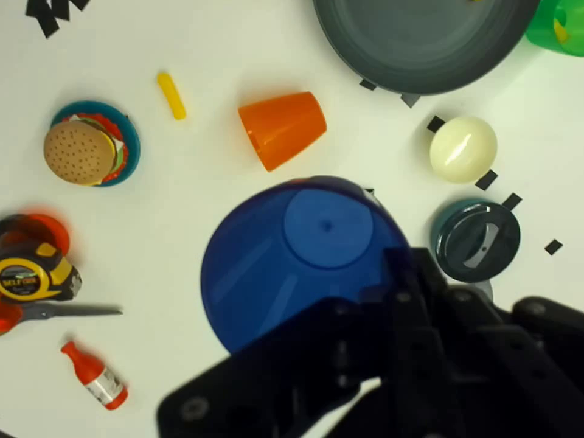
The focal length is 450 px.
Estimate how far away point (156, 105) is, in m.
0.504
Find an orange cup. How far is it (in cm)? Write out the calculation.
Location: (283, 120)
Endpoints: (251, 141), (320, 107)
Apparent size = √((320 − 251)² + (141 − 107)²) = 77 px
Physical size ≈ 8.6 cm
Distance from the camera = focal length × physical size / apparent size = 450 × 8.6 / 77 = 50.3 cm
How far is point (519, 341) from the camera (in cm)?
9.9
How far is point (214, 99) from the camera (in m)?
0.508
